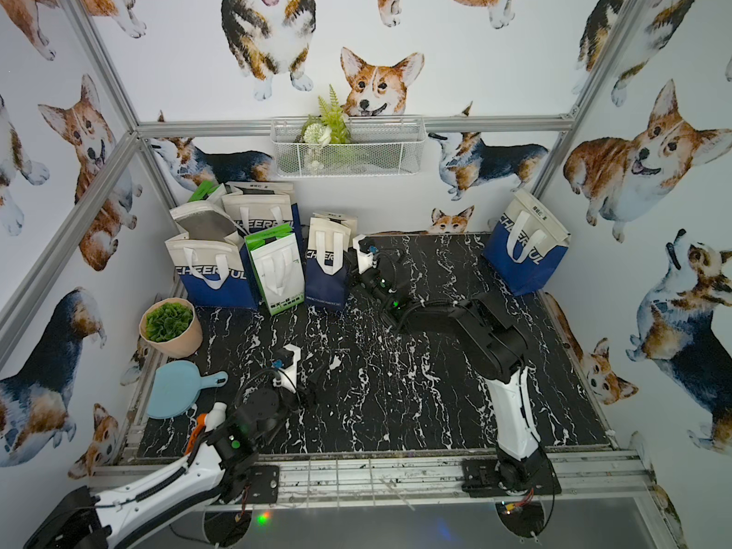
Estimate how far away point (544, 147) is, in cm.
103.3
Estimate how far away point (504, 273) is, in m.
1.07
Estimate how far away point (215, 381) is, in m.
0.88
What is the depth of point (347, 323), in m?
1.01
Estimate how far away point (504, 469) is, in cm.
67.0
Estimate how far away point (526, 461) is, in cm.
64.6
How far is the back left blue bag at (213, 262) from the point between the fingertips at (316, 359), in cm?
36.1
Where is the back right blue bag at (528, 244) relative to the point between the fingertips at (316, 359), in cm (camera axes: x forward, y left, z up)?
18.0, -58.7, 27.6
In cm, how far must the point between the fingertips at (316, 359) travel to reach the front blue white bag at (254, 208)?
46.9
